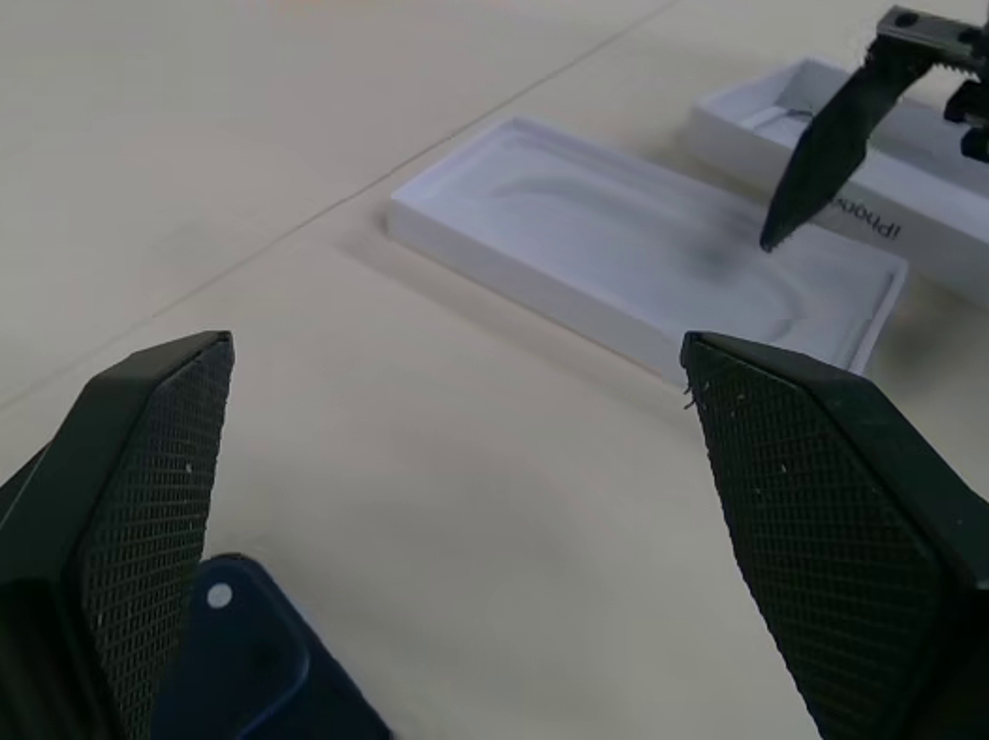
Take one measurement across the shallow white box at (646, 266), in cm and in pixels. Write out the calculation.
True span ≈ 18.2 cm
Endpoints: (414, 178), (869, 352)
Span in pixels = √((869 - 414)² + (352 - 178)²) = 487 px
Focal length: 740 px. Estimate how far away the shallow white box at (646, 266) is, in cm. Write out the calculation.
Depth = focal length · true span / span in pixels = 740 · 18.2 / 487 = 27.7 cm
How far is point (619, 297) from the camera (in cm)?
27.3
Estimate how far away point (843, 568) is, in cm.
6.8
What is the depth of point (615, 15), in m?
0.475
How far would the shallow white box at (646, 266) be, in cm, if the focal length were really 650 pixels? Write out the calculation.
Depth = focal length · true span / span in pixels = 650 · 18.2 / 487 = 24.3 cm
